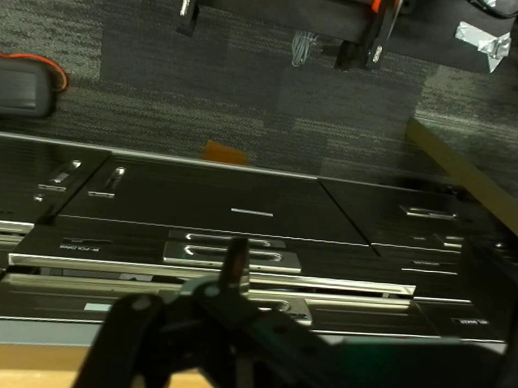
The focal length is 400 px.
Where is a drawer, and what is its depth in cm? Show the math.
Position in the image: (148, 192)
Opposite edges: (85, 185), (342, 212)
Apparent size = √((342 - 85)² + (212 - 185)²) = 258 px
Actual size ≈ 54.9 cm
Depth = focal length × actual size / apparent size = 400 × 54.9 / 258 = 85.1 cm
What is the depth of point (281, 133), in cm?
127.4
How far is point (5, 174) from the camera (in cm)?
76.9
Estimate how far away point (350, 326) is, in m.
0.526
